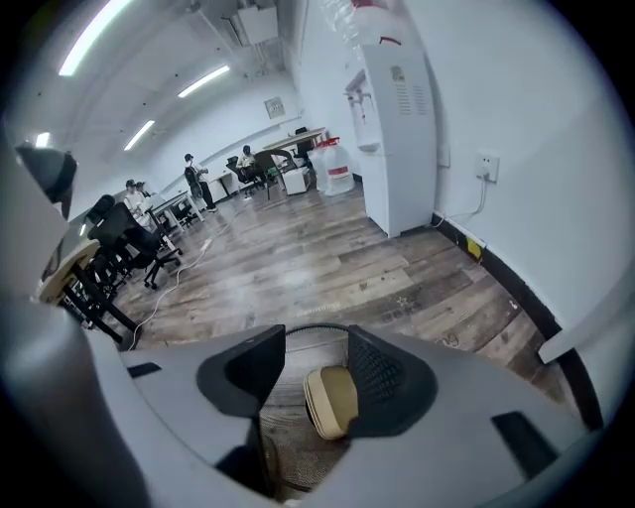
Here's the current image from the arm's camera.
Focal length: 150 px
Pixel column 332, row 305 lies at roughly 21 inches from the camera.
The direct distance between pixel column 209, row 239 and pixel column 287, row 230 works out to 48 inches.
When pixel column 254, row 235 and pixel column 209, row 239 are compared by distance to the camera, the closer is pixel column 254, row 235.
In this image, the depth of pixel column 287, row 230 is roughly 45 inches.
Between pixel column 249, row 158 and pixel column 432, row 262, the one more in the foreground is pixel column 432, row 262.
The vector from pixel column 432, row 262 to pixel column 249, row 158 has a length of 157 inches.
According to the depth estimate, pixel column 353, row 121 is 24 inches from the camera.
